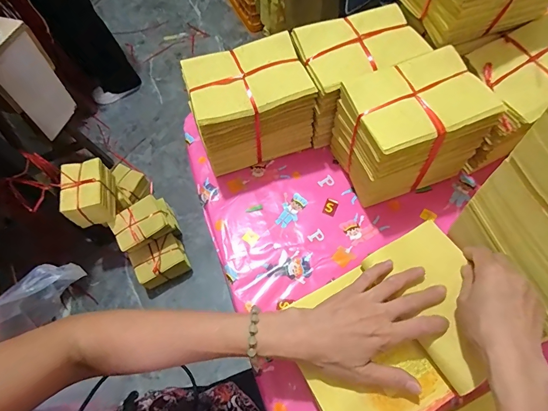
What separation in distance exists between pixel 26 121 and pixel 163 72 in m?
0.644

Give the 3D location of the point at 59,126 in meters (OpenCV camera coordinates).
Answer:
(-0.693, -0.257, 1.109)

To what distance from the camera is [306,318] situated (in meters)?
0.344

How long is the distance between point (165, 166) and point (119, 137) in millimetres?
293

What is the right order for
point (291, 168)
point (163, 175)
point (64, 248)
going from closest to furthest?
point (291, 168), point (64, 248), point (163, 175)

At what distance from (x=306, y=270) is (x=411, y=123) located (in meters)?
0.227

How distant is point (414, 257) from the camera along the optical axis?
0.408 m

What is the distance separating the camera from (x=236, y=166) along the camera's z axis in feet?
1.739

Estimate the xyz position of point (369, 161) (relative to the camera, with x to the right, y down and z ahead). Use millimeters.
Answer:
(118, -54, 426)

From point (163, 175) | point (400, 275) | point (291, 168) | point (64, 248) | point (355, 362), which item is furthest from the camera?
point (163, 175)

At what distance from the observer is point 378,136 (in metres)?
0.393

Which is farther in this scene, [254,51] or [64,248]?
[64,248]

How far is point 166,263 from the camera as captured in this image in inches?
45.14

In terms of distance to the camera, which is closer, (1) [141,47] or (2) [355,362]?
(2) [355,362]

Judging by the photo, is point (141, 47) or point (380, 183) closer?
point (380, 183)

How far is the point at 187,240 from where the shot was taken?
1310 mm

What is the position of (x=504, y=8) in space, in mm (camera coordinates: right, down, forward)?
(287, -246, 427)

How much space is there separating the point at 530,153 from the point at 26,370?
1.581ft

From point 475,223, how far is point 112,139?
1506 millimetres

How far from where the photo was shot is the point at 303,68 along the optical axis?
0.475 meters

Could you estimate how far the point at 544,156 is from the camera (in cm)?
32.1

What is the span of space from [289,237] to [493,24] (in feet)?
1.275

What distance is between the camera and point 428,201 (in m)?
0.510
